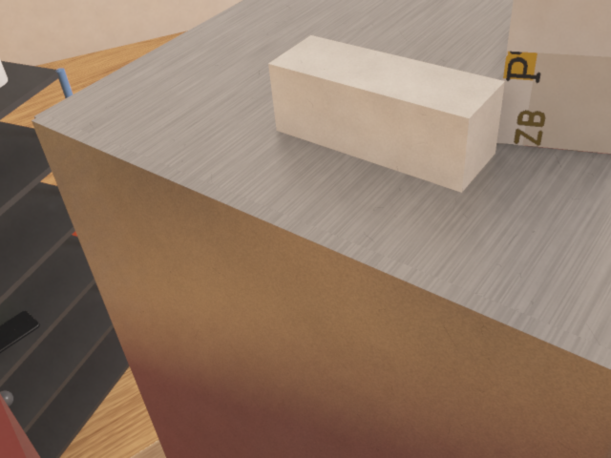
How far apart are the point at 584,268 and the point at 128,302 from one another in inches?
11.16

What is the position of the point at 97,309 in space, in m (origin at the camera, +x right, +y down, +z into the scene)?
(-0.597, 0.232, 1.892)

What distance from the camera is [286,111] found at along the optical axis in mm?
318

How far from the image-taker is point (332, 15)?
43.2cm

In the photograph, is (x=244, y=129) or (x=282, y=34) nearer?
(x=244, y=129)

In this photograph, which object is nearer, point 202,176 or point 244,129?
point 202,176

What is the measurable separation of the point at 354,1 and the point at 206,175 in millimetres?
207

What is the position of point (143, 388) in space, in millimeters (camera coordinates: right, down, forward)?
(-124, 123, 506)

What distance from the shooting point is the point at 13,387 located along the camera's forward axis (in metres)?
1.70

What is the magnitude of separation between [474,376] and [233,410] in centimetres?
21.0

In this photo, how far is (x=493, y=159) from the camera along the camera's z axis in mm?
298

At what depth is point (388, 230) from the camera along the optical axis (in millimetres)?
267

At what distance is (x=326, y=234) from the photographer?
0.27m

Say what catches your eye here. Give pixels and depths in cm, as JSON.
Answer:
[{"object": "block", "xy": [388, 109], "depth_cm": 28.0}]

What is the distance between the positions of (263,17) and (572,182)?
0.24 meters

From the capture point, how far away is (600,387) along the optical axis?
0.707 ft

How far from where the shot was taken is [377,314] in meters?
0.27

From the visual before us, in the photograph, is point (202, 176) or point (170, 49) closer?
point (202, 176)
